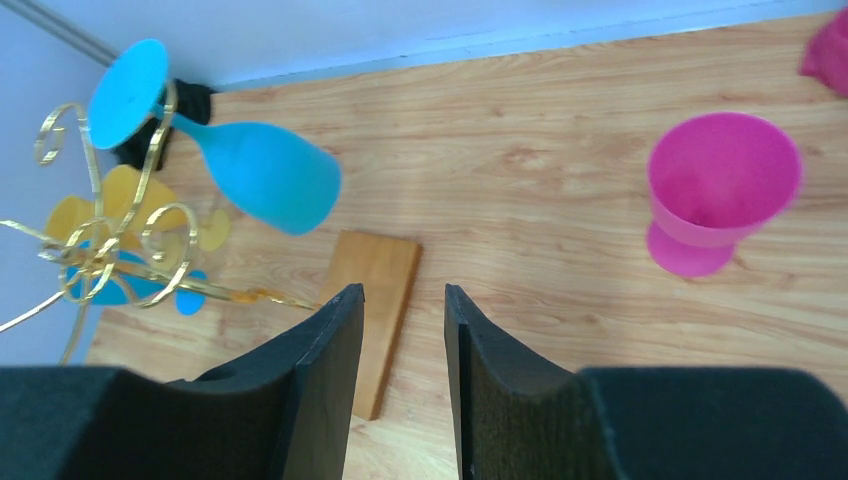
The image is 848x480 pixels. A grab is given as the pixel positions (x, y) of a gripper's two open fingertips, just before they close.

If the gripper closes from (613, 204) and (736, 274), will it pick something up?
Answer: No

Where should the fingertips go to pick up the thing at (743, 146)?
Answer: [[634, 178], [760, 247]]

